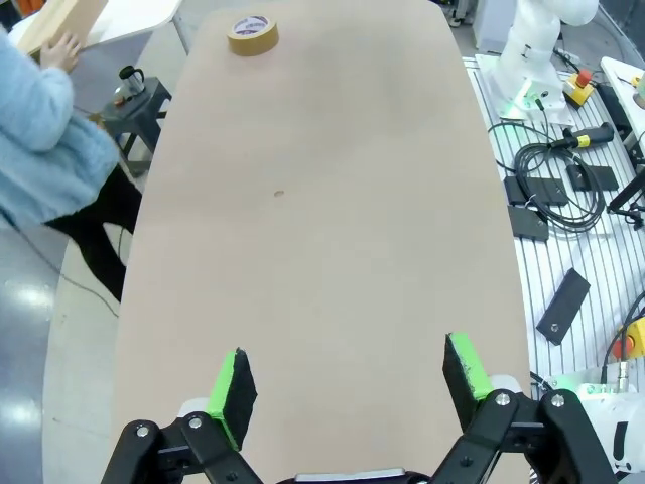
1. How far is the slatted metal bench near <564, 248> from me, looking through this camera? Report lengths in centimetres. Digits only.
63.4
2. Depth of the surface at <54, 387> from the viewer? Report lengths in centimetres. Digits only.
128.1
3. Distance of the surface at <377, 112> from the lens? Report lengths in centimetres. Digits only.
60.4
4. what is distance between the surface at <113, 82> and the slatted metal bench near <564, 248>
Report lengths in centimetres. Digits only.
269.5
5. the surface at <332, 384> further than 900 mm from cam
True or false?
false
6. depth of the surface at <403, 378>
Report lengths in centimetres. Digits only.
43.7
